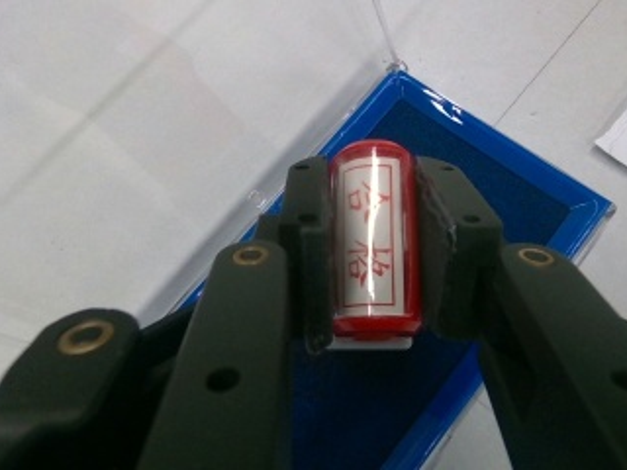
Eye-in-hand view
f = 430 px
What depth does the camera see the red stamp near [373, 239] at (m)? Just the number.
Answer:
0.101
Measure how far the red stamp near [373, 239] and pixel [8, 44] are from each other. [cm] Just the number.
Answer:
20.0
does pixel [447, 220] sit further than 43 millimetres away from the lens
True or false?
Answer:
True
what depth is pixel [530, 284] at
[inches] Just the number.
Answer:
2.7
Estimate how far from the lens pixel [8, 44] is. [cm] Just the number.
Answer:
19.9
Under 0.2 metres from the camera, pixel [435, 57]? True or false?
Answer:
True
